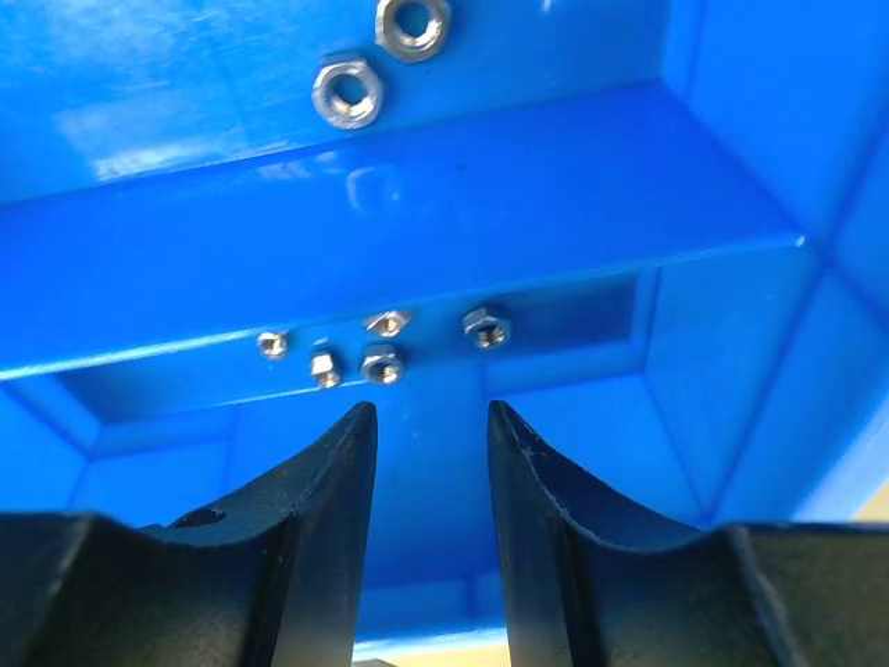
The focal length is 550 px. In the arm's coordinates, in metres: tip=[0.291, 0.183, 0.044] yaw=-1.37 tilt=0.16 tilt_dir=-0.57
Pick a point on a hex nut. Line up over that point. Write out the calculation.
Hex nut: pixel (322, 367)
Going straight down, the gripper lands at: (421, 338)
Error right in the picture ≈ -0.031 m
Error up in the picture ≈ -0.008 m
Picture right, in the arm's axes = (cos(yaw), sin(yaw)) = (cos(-1.37), sin(-1.37)) = (0.199, -0.980)
Picture up, in the arm's axes = (-sin(yaw), cos(yaw)) = (0.980, 0.199)
Move = error right × picture right + error up × picture up = -0.031 × (0.199, -0.980) + (-0.008) × (0.980, 0.199) = (-0.014, 0.029) m
Goal = tip + move = (0.291, 0.183) + (-0.014, 0.029) = (0.277, 0.212) m
Length of the move = √((-0.014)² + 0.029²) = 0.032 m
Lined up before moving (within 0.02 m)? 0.032 ≥ 0.02, so no
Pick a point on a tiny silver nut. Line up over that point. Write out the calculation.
Tiny silver nut: pixel (347, 117)
Going straight down, the gripper lands at: (421, 338)
Error right in the picture ≈ -0.015 m
Error up in the picture ≈ 0.070 m
Picture right, in the arm's axes = (cos(yaw), sin(yaw)) = (cos(-1.37), sin(-1.37)) = (0.199, -0.980)
Picture up, in the arm's axes = (-sin(yaw), cos(yaw)) = (0.980, 0.199)
Move = error right × picture right + error up × picture up = -0.015 × (0.199, -0.980) + 0.070 × (0.980, 0.199) = (0.066, 0.029) m
Goal = tip + move = (0.291, 0.183) + (0.066, 0.029) = (0.357, 0.212) m
Length of the move = √(0.066² + 0.029²) = 0.072 m
Lined up before moving (within 0.02 m)? 0.072 ≥ 0.02, so no
